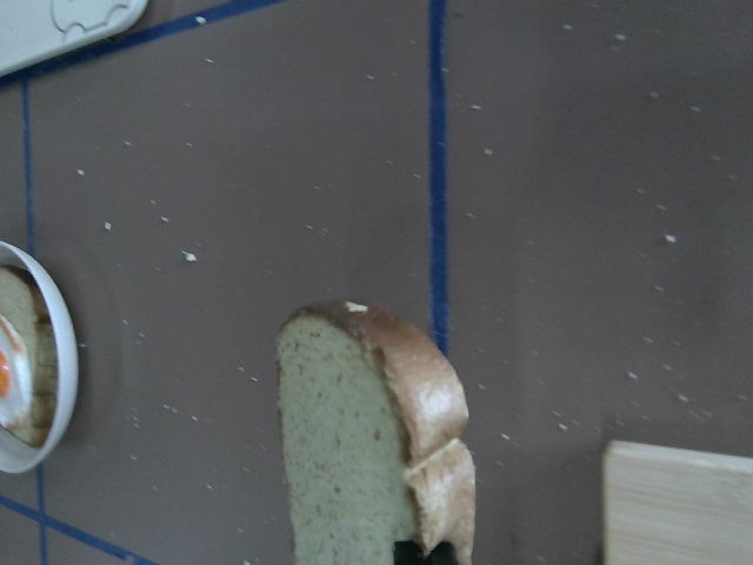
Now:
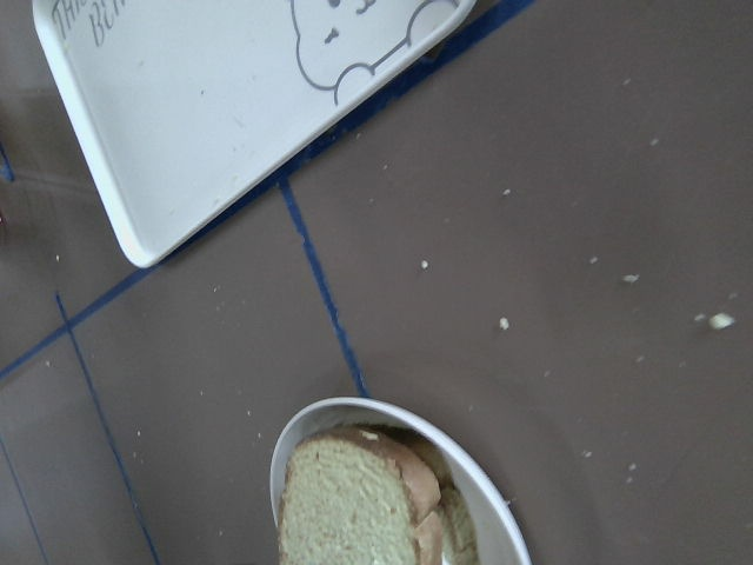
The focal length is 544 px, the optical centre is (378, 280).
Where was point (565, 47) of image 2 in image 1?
[174, 70]
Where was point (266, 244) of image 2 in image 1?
[4, 120]
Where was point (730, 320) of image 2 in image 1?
[196, 258]
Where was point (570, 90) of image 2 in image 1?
[170, 96]
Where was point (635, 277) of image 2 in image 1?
[168, 219]
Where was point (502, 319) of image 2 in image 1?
[109, 223]
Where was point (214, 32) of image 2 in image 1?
out of view
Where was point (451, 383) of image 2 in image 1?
[74, 257]
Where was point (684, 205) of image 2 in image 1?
[195, 186]
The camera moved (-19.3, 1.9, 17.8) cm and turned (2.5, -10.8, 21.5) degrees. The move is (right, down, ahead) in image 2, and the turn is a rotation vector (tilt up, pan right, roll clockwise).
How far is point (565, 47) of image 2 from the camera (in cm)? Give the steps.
In image 1: (174, 70)
Lens distortion: small
With the camera's turn undone = (174, 70) rotated by (-2.5, 10.8, -21.5) degrees = (231, 172)
Disparity in x = 231 - 565 = -334 px
Pixels from centre = 231 - 378 = -147 px
Depth = (focal length * move right - pixels from centre * move ahead) / disparity = (544 * (-19.3) - (-147) * 17.8) / (-334) = (-10499.2 - (-2616.6)) / (-334) = -7882.6 / (-334) = 23.6 cm
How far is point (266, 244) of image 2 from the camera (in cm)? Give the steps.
In image 1: (4, 120)
Lens distortion: small
With the camera's turn undone = (4, 120) rotated by (-2.5, 10.8, -21.5) degrees = (115, 274)
Disparity in x = 115 - 266 = -151 px
Pixels from centre = 115 - 378 = -263 px
Depth = (focal length * move right - pixels from centre * move ahead) / disparity = (544 * (-19.3) - (-263) * 17.8) / (-151) = (-10499.2 - (-4681.4)) / (-151) = -5817.8 / (-151) = 38.5 cm
